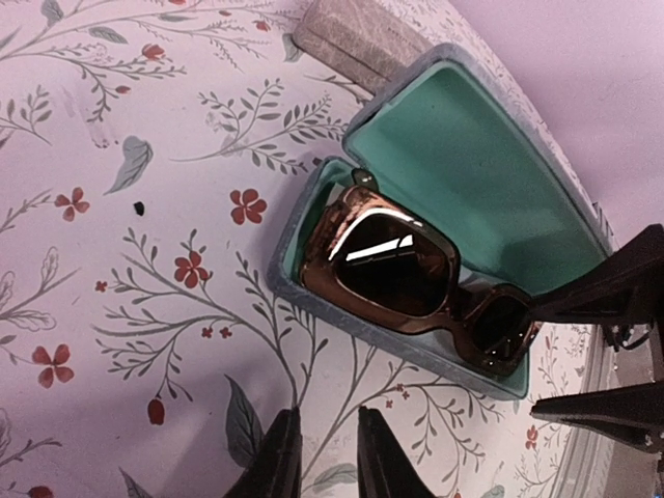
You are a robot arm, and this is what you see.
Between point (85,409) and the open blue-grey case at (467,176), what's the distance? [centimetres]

around 17.4 cm

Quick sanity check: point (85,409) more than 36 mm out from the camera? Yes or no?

yes

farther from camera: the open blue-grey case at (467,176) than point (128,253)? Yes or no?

yes

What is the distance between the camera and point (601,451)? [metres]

around 0.238 m

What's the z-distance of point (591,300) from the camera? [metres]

around 0.142 m

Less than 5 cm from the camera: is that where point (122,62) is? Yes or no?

no

